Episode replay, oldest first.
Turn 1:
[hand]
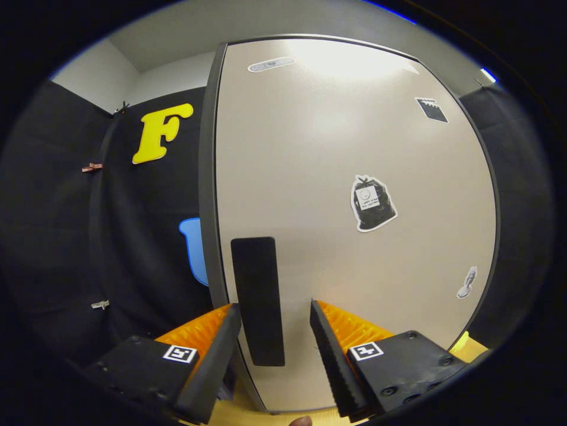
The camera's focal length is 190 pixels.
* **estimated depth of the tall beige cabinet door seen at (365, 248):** 0.135 m
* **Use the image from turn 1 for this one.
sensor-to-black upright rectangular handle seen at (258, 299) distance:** 0.120 m
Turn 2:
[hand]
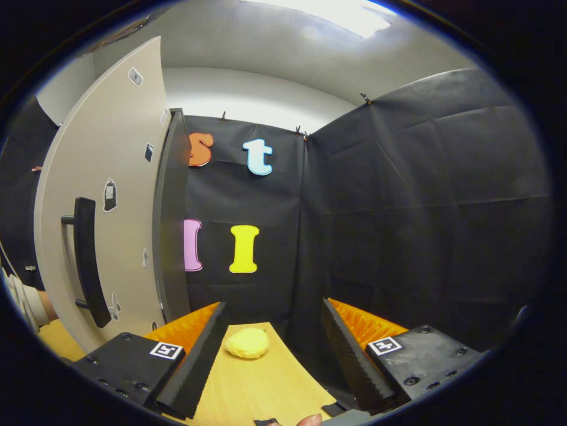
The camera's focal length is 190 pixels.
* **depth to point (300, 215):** 1.107 m
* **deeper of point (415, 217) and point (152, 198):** point (415, 217)
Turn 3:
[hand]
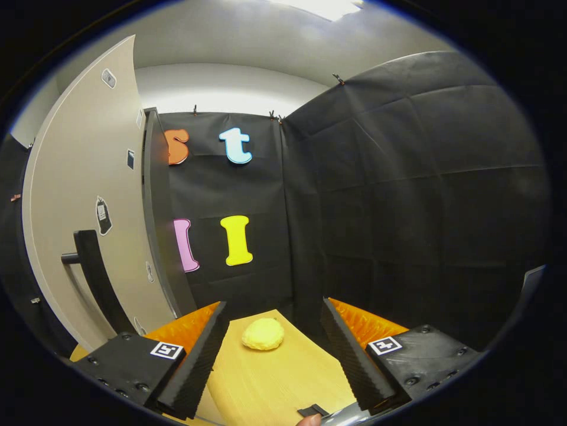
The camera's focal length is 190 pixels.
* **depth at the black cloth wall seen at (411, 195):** 0.507 m
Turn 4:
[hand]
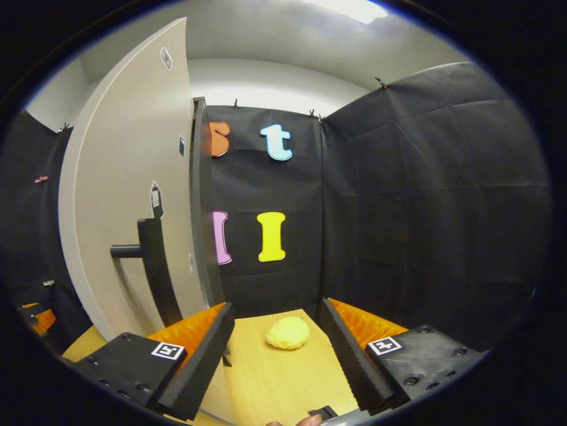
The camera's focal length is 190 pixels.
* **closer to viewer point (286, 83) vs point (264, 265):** point (264, 265)
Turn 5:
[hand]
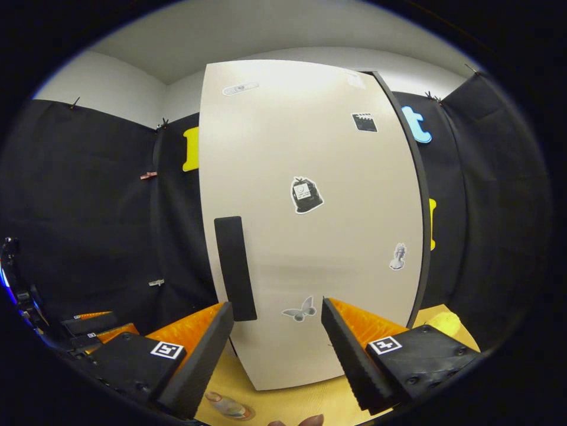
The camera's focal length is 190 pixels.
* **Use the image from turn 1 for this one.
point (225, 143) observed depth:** 0.135 m
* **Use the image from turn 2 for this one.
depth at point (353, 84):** 1.465 m
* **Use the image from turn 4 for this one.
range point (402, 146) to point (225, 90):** 1.113 m
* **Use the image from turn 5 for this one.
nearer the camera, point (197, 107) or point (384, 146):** point (384, 146)
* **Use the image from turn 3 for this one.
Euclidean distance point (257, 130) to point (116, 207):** 1.037 m
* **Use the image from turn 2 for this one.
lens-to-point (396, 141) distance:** 0.563 m
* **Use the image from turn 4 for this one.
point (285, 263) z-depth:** 0.995 m
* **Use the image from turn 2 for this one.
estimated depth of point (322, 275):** 0.859 m
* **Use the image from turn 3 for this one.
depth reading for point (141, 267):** 0.230 m
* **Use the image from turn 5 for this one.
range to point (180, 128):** 0.897 m
